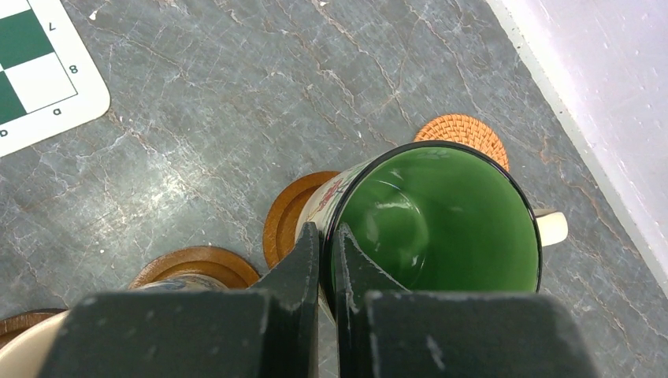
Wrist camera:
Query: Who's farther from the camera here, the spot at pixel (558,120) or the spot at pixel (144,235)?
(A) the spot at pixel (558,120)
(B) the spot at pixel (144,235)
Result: A
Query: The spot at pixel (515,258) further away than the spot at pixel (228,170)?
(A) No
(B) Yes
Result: A
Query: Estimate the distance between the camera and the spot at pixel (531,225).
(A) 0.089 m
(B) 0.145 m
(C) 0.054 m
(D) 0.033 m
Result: B
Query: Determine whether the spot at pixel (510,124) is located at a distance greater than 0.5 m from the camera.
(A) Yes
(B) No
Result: B
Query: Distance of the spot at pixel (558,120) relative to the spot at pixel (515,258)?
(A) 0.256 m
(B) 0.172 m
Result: A
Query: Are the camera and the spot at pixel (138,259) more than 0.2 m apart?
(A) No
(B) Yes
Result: B
